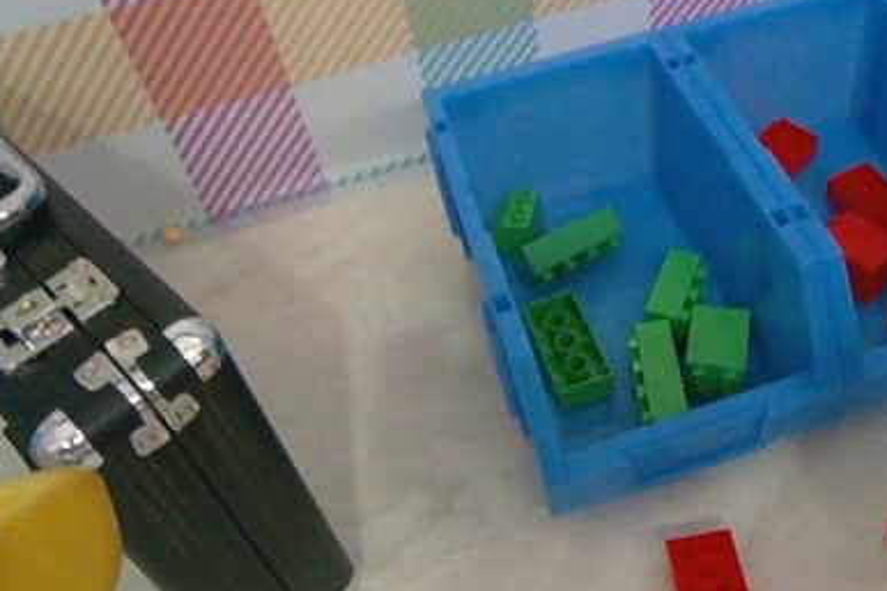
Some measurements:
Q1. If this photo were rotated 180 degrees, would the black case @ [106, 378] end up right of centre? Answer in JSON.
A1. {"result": "yes"}

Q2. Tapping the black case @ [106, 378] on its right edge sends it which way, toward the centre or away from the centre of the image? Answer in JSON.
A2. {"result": "away from the centre"}

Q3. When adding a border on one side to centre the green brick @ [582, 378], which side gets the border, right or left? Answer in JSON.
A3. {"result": "right"}

